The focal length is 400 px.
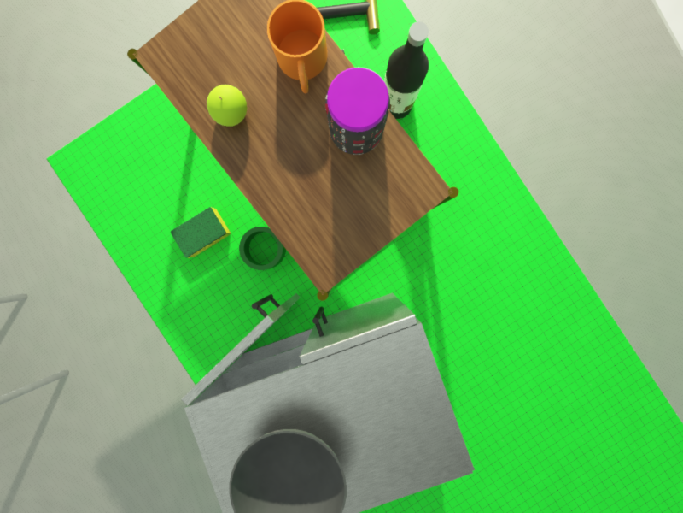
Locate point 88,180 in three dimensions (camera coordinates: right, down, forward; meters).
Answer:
(-0.594, -0.177, 0.948)

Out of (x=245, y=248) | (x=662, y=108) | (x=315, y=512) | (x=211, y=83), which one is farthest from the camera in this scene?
(x=662, y=108)

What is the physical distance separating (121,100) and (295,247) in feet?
5.090

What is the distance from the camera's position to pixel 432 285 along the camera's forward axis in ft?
3.064

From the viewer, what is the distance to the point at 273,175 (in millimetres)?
663

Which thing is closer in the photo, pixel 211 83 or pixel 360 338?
pixel 360 338

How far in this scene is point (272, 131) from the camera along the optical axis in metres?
0.662

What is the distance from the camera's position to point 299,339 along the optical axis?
93.5 cm

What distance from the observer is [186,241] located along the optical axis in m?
0.907

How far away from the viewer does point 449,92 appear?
0.927 metres

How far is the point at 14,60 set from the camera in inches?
69.45

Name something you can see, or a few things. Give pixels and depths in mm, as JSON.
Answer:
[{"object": "bottle", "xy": [407, 71], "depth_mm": 715}, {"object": "mug", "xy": [298, 38], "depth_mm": 655}, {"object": "sponge", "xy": [200, 232], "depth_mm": 906}, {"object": "jar", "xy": [357, 109], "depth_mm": 526}]

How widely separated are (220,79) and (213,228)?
13.53 inches

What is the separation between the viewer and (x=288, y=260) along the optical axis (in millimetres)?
940

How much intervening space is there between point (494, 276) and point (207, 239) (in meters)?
0.658

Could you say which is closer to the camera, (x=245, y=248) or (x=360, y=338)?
(x=360, y=338)

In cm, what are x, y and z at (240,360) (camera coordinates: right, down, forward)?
(-22.5, 23.0, 89.8)

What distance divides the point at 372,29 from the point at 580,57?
1.280 meters
